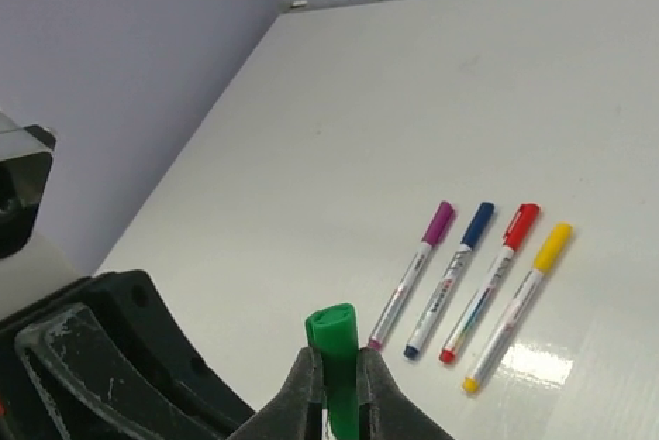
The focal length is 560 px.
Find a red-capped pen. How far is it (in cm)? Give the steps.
Location: (520, 224)
Edges: (444, 363), (531, 205)
Size in pixels = sqrt((531 - 444)^2 + (363 - 205)^2) = 180 px
True size: about 14.0 cm
Distance from the camera = focal length * true size / size in pixels = 560 * 14.0 / 180 = 43.6 cm
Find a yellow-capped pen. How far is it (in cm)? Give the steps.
Location: (559, 234)
Edges: (469, 392), (567, 224)
Size in pixels = sqrt((567 - 469)^2 + (392 - 224)^2) = 194 px
True size: about 14.3 cm
Distance from the camera = focal length * true size / size in pixels = 560 * 14.3 / 194 = 41.3 cm
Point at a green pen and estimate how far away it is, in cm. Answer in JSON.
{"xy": [331, 330], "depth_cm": 14.0}
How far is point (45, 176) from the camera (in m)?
0.156
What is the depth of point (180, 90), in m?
0.766
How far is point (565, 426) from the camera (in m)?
0.341
